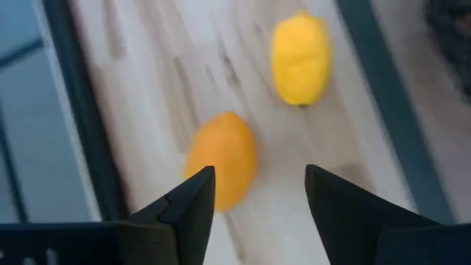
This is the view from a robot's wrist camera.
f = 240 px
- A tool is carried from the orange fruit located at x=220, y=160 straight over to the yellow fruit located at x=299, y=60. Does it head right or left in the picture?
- right
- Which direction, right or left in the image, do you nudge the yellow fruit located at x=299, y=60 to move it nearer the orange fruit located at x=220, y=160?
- left
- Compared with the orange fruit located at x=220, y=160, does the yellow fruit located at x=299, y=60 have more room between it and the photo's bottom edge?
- yes
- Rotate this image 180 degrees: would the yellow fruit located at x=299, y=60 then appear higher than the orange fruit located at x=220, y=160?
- no
